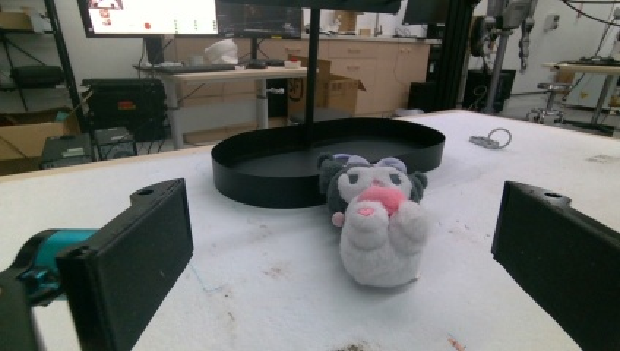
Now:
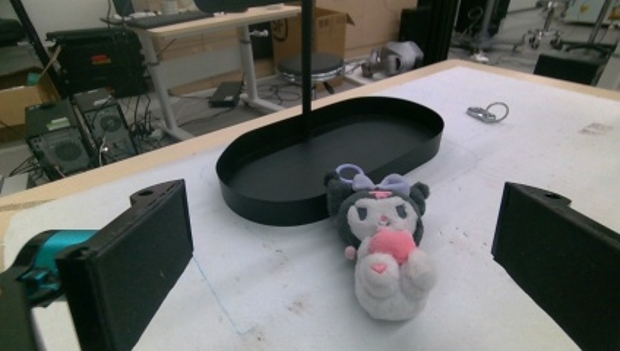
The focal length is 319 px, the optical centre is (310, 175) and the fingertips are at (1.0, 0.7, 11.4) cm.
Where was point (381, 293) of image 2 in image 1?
[367, 241]
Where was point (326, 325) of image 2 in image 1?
[305, 290]
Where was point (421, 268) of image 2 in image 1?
[413, 213]
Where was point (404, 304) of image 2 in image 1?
[393, 259]
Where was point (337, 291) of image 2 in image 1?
[321, 262]
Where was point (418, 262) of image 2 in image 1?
[410, 208]
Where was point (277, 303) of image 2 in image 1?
[252, 267]
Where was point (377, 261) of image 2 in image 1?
[365, 206]
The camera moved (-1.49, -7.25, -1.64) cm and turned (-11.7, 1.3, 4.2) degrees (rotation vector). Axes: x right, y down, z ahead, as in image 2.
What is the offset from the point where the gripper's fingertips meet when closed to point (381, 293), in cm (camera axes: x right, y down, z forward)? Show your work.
Match in image 1: (367, 241)
Lens distortion: small
Without the rotation = (367, 241) rotated by (11.7, -1.3, -4.2) degrees = (361, 171)
Disparity in y = 171 - 293 = -122 px
Pixels from centre = 171 - 175 = -4 px
Depth = (focal length · move down - pixels from centre · move ahead) / disparity = (319 · (-7.25) - (-4) · (-1.64)) / (-122) = (-2312.75 - 6.56) / (-122) = -2319.31 / (-122) = 19.0 cm
Right of the camera = (x - centre x) · depth / focal length = (381 - 310) · 19.0 / 319 = 4.2 cm
Down from the camera = (y - centre y) · depth / focal length = (293 - 175) · 19.0 / 319 = 7.0 cm
From the fingertips = (right, down, depth) - fingertips = (4.2, 7.0, 19.0) - (1.0, 0.7, 11.4) = (3.2, 6.3, 7.6) cm
Between the fingers? no
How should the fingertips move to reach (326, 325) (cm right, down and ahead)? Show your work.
Match in image 1: (305, 290)
Lens distortion: small
Without the rotation = (305, 290) rotated by (11.7, -1.3, -4.2) degrees = (304, 221)
Disparity in y = 221 - 325 = -104 px
Pixels from centre = 221 - 175 = 46 px
Depth = (focal length · move down - pixels from centre · move ahead) / disparity = (319 · (-7.25) - 46 · (-1.64)) / (-104) = (-2312.75 - (-75.44)) / (-104) = -2237.31 / (-104) = 21.5 cm
Right of the camera = (x - centre x) · depth / focal length = (326 - 310) · 21.5 / 319 = 1.1 cm
Down from the camera = (y - centre y) · depth / focal length = (325 - 175) · 21.5 / 319 = 10.1 cm
From the fingertips = (right, down, depth) - fingertips = (1.1, 10.1, 21.5) - (1.0, 0.7, 11.4) = (0.1, 9.4, 10.1) cm
Between the fingers? no
